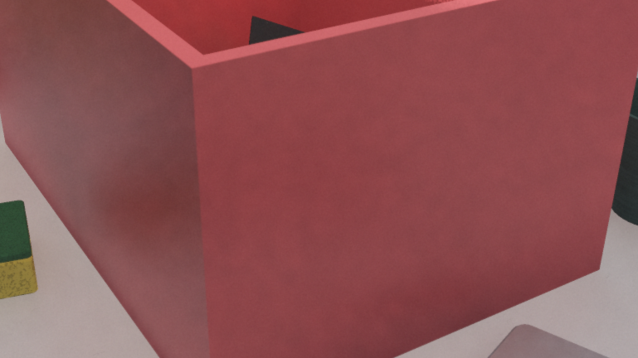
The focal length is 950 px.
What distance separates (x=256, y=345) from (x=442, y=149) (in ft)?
0.485

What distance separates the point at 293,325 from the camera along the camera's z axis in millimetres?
522

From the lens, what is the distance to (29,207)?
0.729 metres

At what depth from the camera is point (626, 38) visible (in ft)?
1.865

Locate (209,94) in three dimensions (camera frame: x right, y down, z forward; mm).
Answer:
(-49, -38, 427)

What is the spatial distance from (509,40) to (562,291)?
0.208m

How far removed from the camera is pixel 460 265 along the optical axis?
578mm

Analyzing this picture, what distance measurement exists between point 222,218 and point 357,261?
0.098 m

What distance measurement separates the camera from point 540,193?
1.935 ft

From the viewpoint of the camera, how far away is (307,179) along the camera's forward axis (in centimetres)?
48.0

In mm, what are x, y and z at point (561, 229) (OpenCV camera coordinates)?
(158, 33, 618)

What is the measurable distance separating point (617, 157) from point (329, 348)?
0.230m

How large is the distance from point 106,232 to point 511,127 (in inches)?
10.36

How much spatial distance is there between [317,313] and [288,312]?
0.067ft

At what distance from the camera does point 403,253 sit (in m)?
0.545

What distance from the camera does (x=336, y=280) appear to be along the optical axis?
52.5 centimetres

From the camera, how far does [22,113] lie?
0.729 m

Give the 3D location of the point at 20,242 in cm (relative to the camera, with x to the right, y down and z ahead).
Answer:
(-19.6, 4.2, 62.6)
